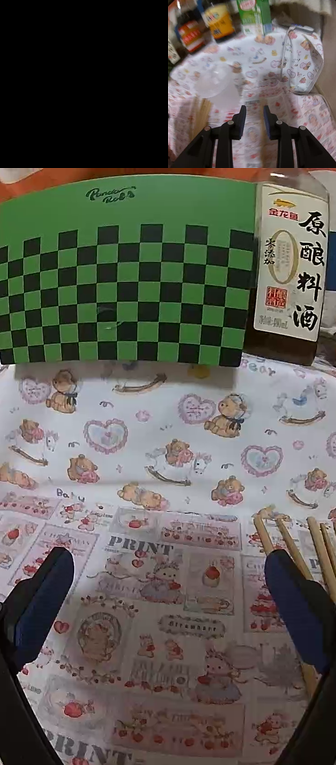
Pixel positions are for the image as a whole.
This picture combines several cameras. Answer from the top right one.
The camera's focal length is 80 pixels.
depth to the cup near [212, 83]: 18.4 centimetres.
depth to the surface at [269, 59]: 19.7 centimetres.
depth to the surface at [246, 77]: 24.4 centimetres.
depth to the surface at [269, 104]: 19.8 centimetres.
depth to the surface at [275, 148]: 12.1 centimetres.
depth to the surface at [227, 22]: 13.3 centimetres.
